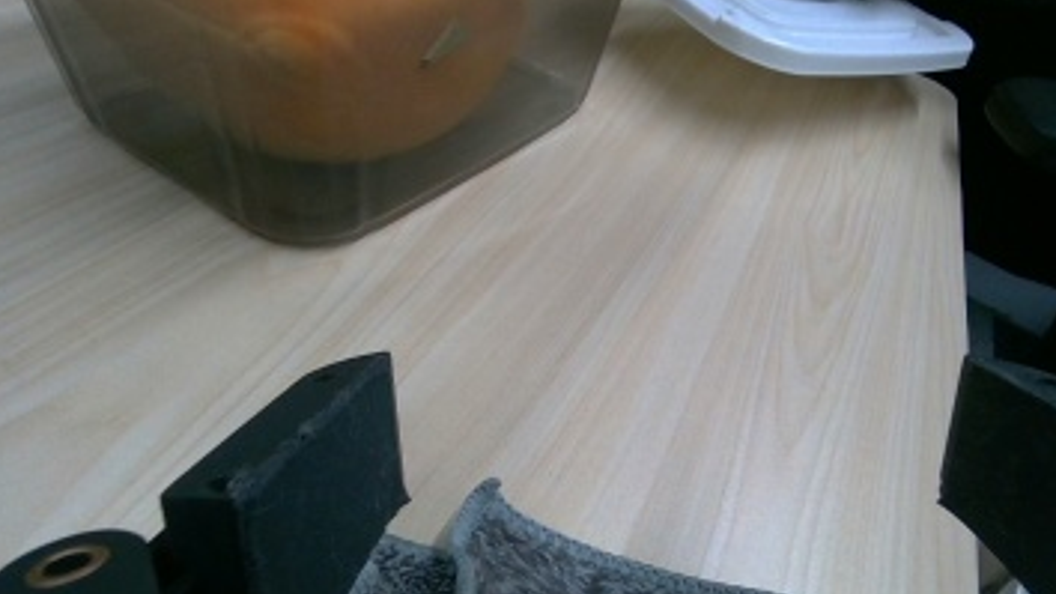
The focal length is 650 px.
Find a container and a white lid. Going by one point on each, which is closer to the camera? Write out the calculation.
Container: pixel (317, 97), depth ≈ 18.6 cm
White lid: pixel (812, 34), depth ≈ 34.4 cm
Depths: 18.6 < 34.4
Closer to the camera: container
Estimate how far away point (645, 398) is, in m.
0.218
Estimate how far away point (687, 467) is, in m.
0.204
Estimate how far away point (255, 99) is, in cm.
18.5
